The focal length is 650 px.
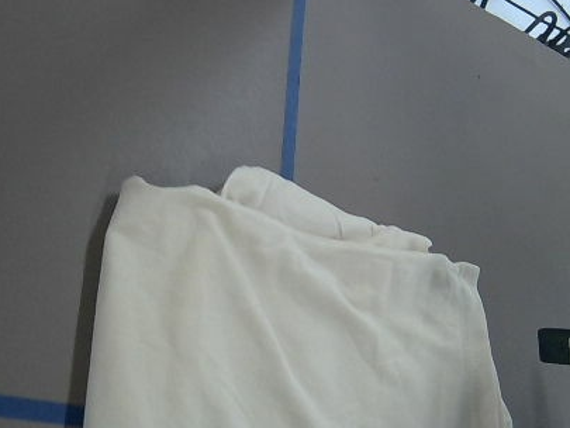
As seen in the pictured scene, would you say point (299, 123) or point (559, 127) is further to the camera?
point (559, 127)

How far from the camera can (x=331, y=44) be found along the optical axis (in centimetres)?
47.6

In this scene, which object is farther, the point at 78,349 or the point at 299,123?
the point at 299,123

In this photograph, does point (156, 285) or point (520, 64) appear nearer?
point (156, 285)

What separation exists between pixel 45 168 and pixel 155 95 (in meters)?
0.08

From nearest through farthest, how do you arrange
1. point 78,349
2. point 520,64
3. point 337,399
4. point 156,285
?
point 78,349 → point 156,285 → point 337,399 → point 520,64

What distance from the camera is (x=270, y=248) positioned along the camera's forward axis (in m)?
0.38

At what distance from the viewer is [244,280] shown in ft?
1.21

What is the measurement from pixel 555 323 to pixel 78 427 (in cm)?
37.9

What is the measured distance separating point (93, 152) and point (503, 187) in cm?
33.5

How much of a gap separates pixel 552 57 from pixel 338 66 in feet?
0.92

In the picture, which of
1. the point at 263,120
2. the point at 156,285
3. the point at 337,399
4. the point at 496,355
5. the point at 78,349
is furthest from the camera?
the point at 496,355

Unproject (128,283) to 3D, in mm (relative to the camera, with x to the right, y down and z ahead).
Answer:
(-80, 36, 333)

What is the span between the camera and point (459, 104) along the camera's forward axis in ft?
1.76

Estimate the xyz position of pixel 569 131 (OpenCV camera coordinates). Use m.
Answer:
(0.264, -0.076, 0.616)

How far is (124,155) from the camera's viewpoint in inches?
14.11

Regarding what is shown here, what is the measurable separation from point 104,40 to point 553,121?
417 mm

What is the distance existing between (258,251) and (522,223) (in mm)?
261

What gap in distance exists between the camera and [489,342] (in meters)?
0.46

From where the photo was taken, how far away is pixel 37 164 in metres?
0.33

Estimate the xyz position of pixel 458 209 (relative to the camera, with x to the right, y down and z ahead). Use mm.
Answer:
(130, -4, 496)

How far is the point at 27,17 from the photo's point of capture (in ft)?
1.16

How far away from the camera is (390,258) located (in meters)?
0.43
